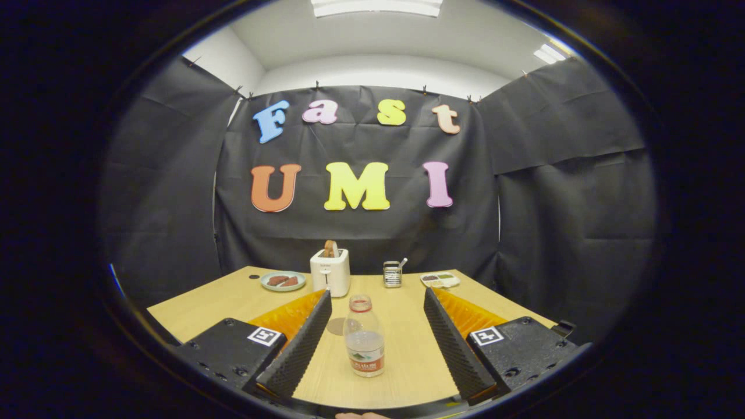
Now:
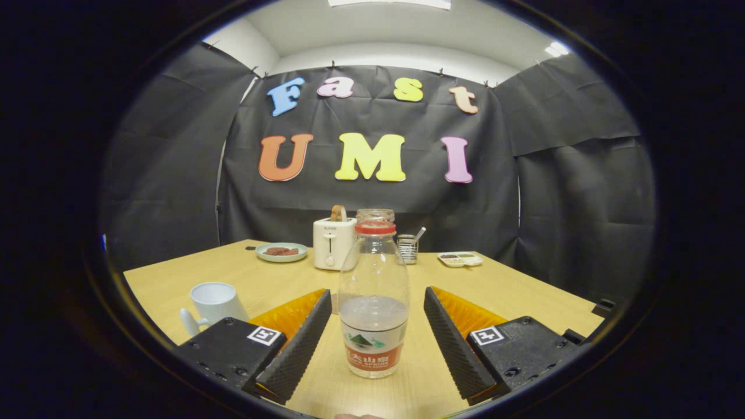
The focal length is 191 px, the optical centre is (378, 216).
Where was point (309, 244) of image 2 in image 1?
[307, 273]
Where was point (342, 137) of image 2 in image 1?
[329, 167]
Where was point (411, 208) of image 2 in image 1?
[395, 234]
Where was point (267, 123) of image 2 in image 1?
[255, 151]
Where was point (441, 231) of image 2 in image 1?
[424, 253]
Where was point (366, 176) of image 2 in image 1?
[353, 205]
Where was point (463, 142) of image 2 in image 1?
[444, 166]
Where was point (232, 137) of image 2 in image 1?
[222, 165]
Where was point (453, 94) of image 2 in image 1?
[436, 114]
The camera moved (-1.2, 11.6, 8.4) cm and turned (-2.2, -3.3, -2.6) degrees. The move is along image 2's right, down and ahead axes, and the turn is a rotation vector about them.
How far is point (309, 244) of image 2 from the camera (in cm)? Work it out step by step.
Match in image 1: (307, 273)
Lens distortion: too large to triangulate
Depth by eye ≈ 87.6 cm
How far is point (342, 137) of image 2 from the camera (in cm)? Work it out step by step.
Match in image 1: (329, 167)
Lens distortion: too large to triangulate
Depth by eye ≈ 90.3 cm
